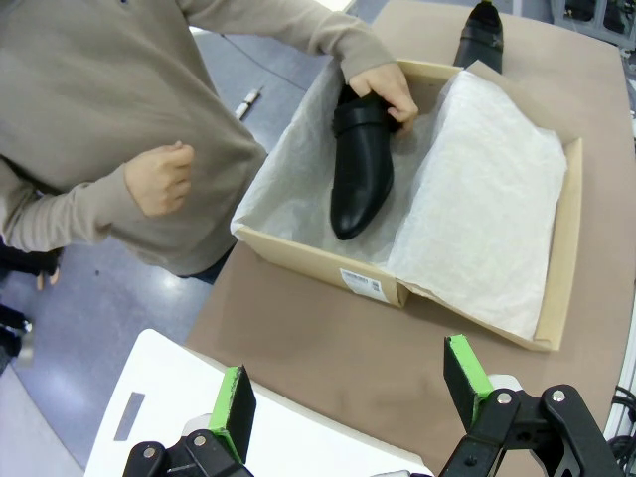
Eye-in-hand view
which is nearer, the point at (394, 388) or the point at (306, 223)
Answer:
point at (394, 388)
For this image, determine the depth of the point at (131, 287). I need it in cm.
Answer:
180
Tell me how far into the scene the point at (132, 23) sits, measured from the camera. I need it in cm.
Answer:
38
I'm trying to figure out if the point at (170, 185) or the point at (397, 139) is closer to the camera. Which?
Answer:
point at (170, 185)
